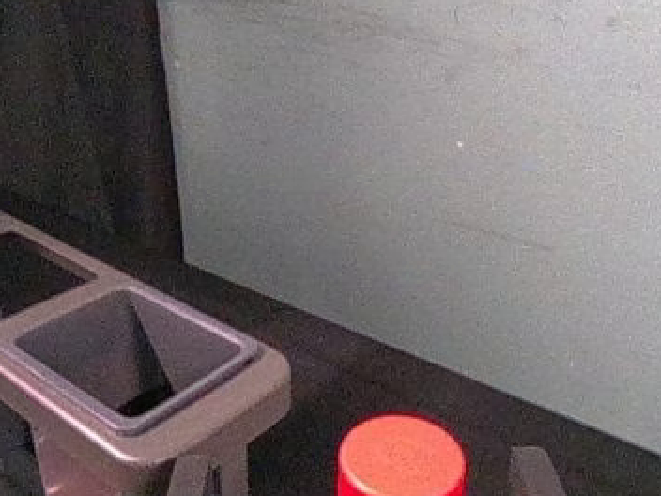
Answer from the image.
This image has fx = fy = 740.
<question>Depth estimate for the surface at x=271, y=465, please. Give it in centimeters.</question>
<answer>43.2</answer>
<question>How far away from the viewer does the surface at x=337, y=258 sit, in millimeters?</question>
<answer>948</answer>
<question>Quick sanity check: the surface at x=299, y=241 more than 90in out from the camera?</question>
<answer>No</answer>
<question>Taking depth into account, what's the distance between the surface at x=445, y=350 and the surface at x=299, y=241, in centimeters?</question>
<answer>23.4</answer>
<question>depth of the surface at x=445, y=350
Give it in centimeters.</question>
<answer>90.4</answer>
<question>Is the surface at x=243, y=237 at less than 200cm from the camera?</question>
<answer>Yes</answer>
